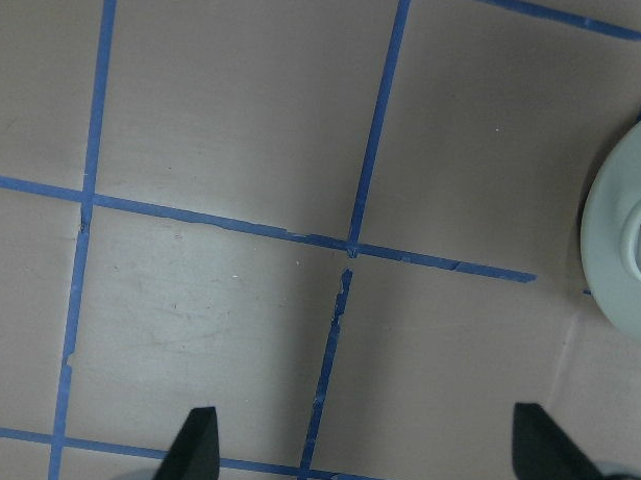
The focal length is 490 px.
camera range to the surface at 79,455 (m) ... 0.49
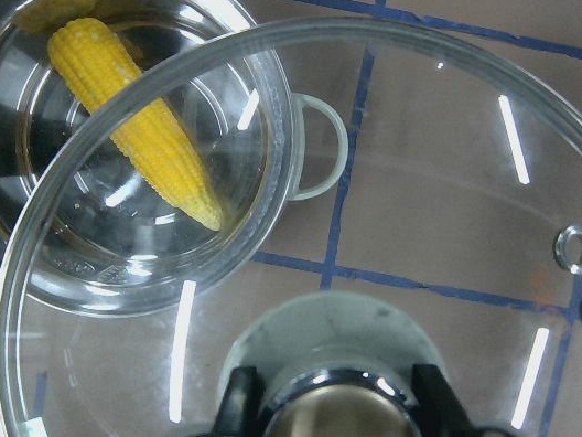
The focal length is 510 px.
camera range to the surface at 294,31 (m) ... 0.19
